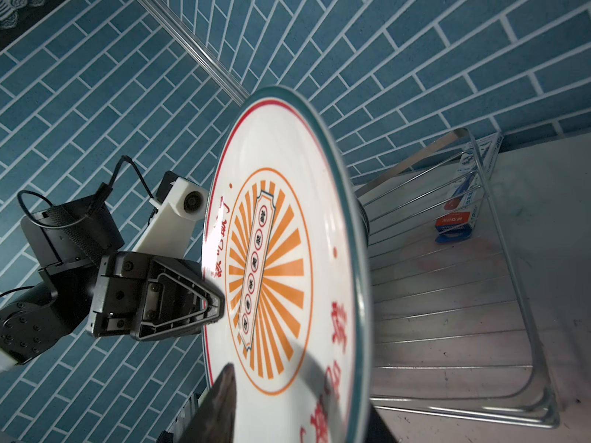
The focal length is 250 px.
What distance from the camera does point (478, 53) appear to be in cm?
37.1

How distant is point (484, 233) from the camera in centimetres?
35.6

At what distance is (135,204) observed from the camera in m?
0.64

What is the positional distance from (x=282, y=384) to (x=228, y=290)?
77 millimetres

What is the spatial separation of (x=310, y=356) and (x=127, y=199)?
27.92 inches

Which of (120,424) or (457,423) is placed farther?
(120,424)

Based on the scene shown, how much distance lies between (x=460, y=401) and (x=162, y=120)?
79.9cm

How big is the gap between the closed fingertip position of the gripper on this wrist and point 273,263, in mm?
55

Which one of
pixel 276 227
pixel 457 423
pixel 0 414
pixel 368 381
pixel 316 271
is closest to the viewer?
pixel 368 381

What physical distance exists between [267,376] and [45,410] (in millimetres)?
787

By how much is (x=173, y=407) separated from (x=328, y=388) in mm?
807

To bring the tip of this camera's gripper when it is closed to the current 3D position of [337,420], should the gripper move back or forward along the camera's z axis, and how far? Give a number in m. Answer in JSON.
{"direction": "back", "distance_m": 0.029}

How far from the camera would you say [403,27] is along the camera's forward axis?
1.297 feet

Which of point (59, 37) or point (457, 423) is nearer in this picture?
point (457, 423)

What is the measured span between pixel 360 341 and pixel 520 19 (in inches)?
17.23

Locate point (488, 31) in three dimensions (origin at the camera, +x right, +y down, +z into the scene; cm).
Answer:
(24.7, -22.8, 34.8)

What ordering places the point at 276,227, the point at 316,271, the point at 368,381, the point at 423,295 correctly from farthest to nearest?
the point at 423,295, the point at 276,227, the point at 316,271, the point at 368,381

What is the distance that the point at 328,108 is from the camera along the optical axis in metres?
0.61

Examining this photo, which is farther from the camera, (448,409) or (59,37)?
(59,37)

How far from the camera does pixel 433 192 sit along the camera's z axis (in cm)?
48.1

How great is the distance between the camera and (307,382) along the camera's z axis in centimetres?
9.9

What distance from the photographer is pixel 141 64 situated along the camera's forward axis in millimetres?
656

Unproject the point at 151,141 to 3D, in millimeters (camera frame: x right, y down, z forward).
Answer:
(-391, -201, 659)

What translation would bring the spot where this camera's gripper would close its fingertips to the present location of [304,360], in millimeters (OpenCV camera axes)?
(11, 0, 10)

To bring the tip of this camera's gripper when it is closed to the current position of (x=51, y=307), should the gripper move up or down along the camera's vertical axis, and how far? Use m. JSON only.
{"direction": "down", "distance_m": 0.021}

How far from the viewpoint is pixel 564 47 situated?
0.32 metres

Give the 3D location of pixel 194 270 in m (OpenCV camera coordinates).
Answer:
(-0.088, 0.040, 0.210)
